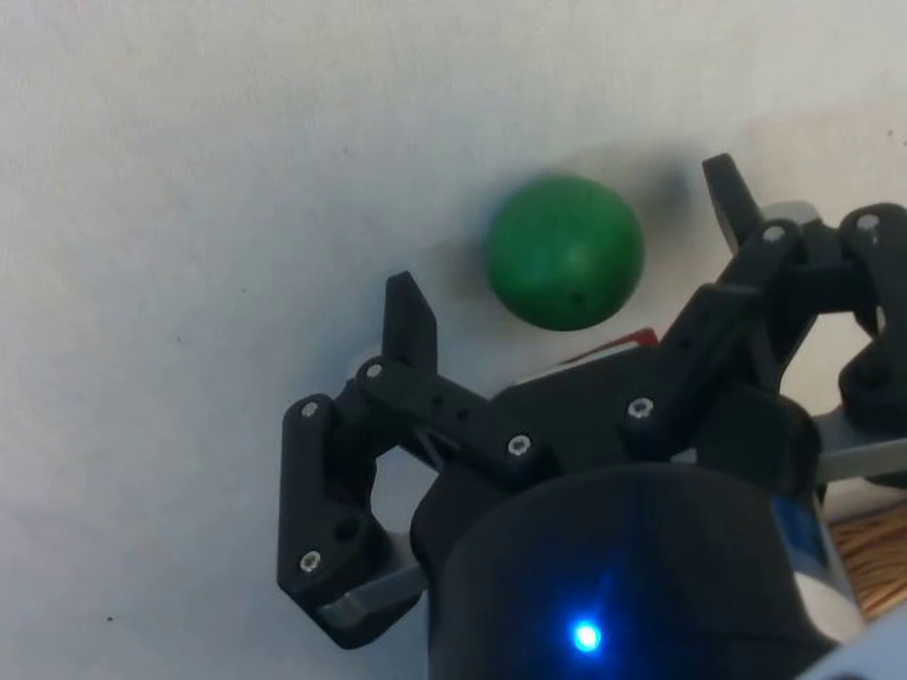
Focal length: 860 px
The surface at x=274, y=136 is 0.0 cm above the tabletop.
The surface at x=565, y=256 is 4.1 cm above the tabletop.
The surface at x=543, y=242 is 3.7 cm above the tabletop.
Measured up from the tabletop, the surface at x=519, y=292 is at 3.6 cm.
